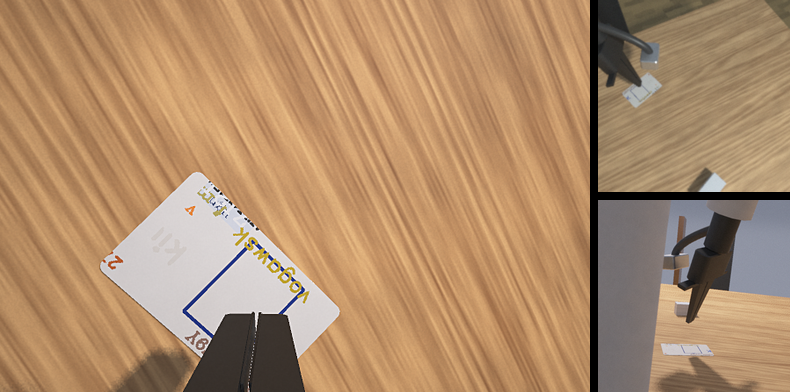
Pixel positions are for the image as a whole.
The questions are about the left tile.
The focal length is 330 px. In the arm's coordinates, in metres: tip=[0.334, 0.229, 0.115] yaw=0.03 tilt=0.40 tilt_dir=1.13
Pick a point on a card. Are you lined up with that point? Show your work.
Card: pixel (213, 269)
Where the gripper would land: (248, 276)
Error right in the image ~ -0.015 m
Error up in the image ~ 0.002 m
Image right, in the arm's axes = (cos(yaw), sin(yaw)) = (cos(0.03), sin(0.03)) = (1.000, 0.030)
Image up, in the arm's axes = (-sin(yaw), cos(yaw)) = (-0.030, 1.000)
Move = error right * image right + error up * image up = -0.015 * (1.000, 0.030) + 0.002 * (-0.030, 1.000) = (-0.015, 0.002) m
Target = tip + move = (0.334, 0.229) + (-0.015, 0.002) = (0.319, 0.231) m
Length of the move = sqrt((-0.015)**2 + 0.002**2) = 0.015 m
Lined up (within 0.02 m)? 0.015 < 0.02, so yes
